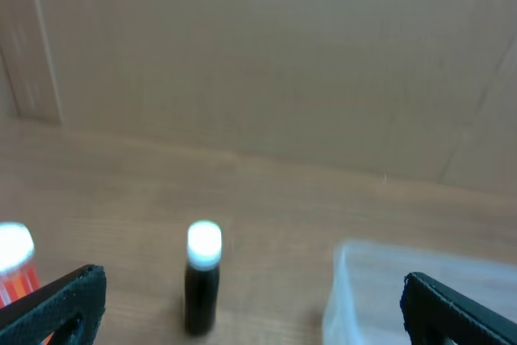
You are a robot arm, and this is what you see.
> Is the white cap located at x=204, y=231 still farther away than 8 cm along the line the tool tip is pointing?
yes
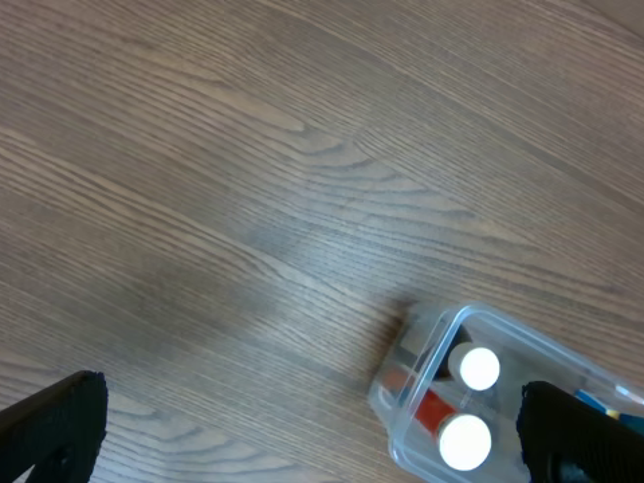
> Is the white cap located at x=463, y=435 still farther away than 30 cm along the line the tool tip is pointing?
no
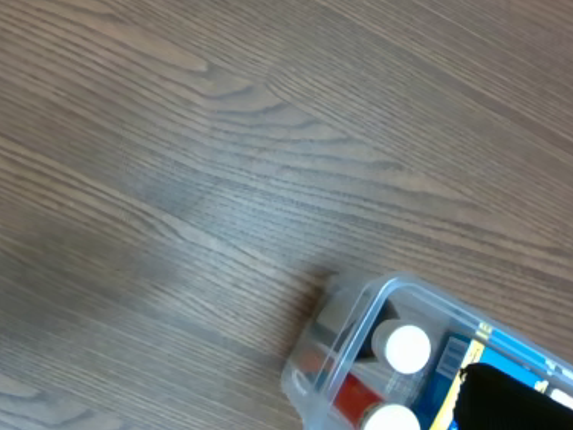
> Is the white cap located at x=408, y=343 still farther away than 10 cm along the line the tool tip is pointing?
yes
